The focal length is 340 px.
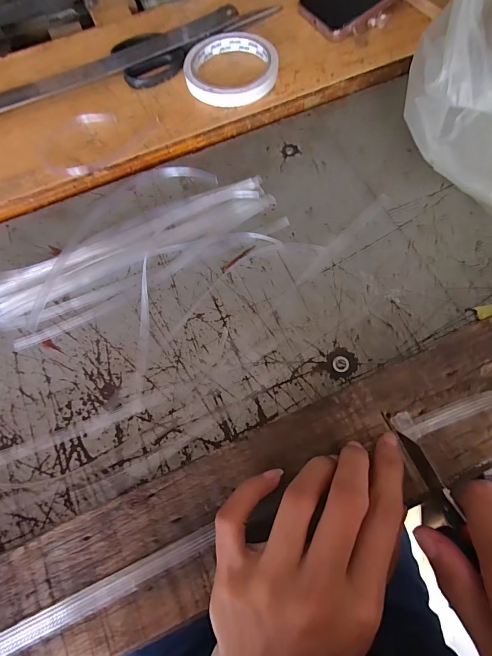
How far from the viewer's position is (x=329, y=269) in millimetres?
281

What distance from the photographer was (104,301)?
0.283m

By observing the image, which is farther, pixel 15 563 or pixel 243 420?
pixel 243 420

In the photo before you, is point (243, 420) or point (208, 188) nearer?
point (243, 420)

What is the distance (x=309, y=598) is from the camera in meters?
0.138

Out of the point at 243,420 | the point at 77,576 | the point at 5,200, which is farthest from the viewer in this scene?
the point at 5,200

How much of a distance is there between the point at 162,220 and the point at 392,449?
0.256 meters

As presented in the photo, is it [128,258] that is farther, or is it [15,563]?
[128,258]

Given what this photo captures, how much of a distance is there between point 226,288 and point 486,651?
24.4cm

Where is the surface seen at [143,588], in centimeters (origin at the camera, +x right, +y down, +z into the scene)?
(-5.2, 13.1, 17.1)

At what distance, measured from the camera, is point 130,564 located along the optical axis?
17.4cm

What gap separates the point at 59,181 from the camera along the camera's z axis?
12.44 inches

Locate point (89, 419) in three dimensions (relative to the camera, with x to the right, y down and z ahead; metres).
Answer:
(-0.115, 0.067, 0.248)

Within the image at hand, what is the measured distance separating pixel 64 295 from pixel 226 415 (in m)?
0.170

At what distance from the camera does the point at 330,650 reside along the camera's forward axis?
139mm

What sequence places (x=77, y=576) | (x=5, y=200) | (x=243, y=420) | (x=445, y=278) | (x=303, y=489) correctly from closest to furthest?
(x=303, y=489) → (x=77, y=576) → (x=243, y=420) → (x=445, y=278) → (x=5, y=200)

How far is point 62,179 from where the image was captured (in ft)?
1.037

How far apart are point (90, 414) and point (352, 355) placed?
198mm

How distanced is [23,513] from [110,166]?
0.959 ft

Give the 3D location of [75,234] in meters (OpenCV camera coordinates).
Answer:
(-0.152, -0.084, 0.303)

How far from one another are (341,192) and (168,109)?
0.194 metres

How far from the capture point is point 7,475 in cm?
23.6

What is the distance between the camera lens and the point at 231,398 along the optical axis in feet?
0.813
